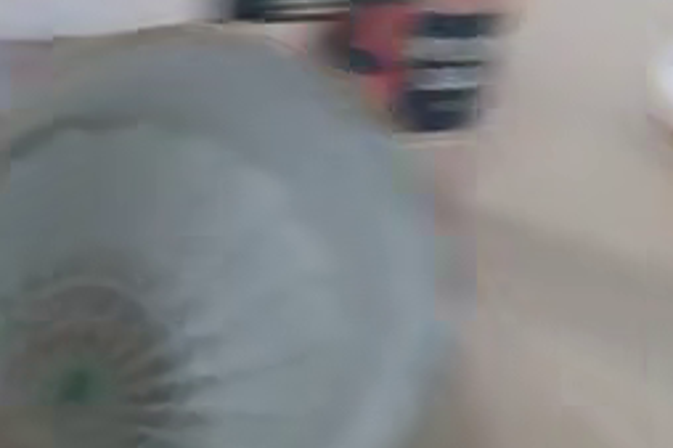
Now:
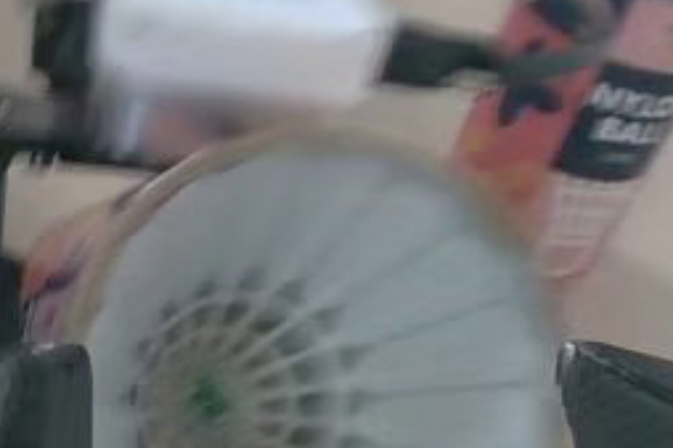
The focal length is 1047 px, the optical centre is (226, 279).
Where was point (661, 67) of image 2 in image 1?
[468, 9]
